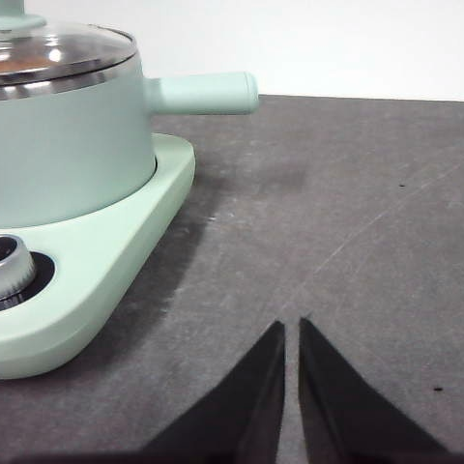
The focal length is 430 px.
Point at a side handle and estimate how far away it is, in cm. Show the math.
Location: (229, 92)
Edges: (146, 93), (257, 93)
Apparent span = 257 - 146 = 111 px
True span ~ 8.1 cm
Distance from the camera = focal length * true span / apparent span = 430 * 8.1 / 111 = 31.4 cm
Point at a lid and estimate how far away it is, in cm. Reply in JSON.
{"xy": [18, 48], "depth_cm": 24.9}
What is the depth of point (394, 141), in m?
0.54
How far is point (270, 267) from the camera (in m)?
0.33
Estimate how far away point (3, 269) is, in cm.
21.6
